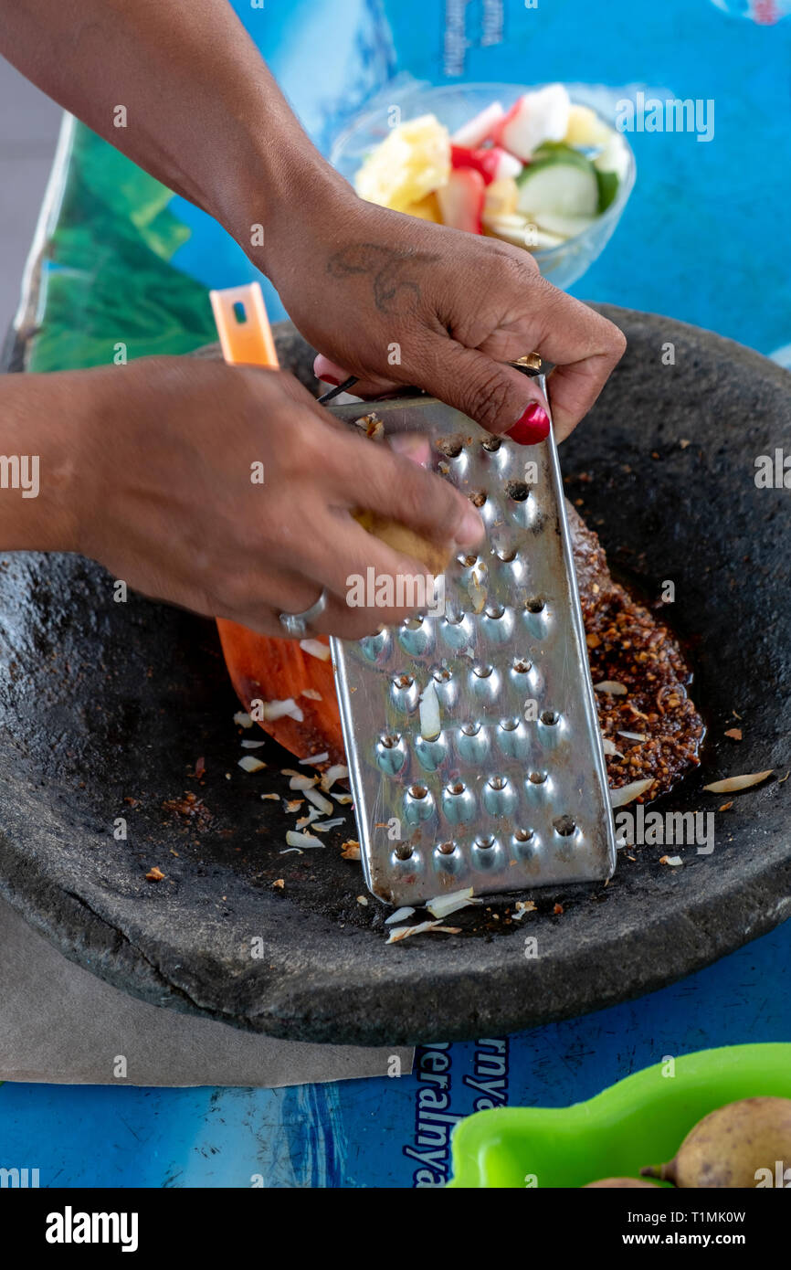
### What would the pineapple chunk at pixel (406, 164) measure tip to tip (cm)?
approx. 5.2 centimeters

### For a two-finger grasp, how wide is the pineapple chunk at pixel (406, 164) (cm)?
approx. 3.5 centimeters

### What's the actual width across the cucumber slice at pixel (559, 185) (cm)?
approx. 3.8 centimeters

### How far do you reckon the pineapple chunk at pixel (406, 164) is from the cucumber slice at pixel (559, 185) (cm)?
approx. 7.6 centimeters

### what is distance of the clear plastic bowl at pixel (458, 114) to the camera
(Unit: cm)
approx. 87.1 centimeters

